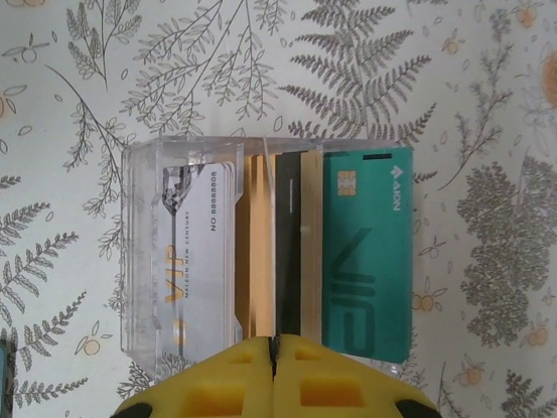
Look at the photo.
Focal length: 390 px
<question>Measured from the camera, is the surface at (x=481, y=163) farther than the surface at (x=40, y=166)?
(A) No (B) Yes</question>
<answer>(B) Yes</answer>
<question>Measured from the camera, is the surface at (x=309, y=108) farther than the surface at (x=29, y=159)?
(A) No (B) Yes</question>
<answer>(B) Yes</answer>
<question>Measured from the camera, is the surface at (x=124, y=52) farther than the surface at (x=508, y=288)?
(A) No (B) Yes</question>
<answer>(A) No</answer>
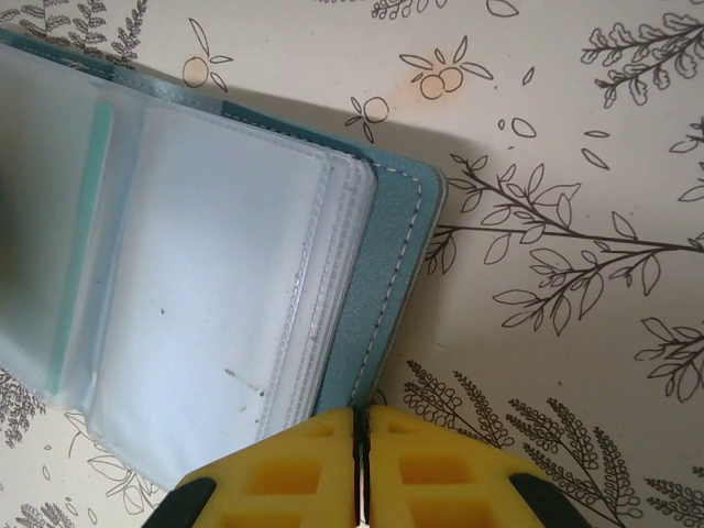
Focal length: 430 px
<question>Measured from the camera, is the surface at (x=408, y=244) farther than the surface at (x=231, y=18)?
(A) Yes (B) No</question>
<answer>(B) No</answer>
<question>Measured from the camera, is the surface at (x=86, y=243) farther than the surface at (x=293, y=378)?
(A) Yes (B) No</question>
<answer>(A) Yes</answer>
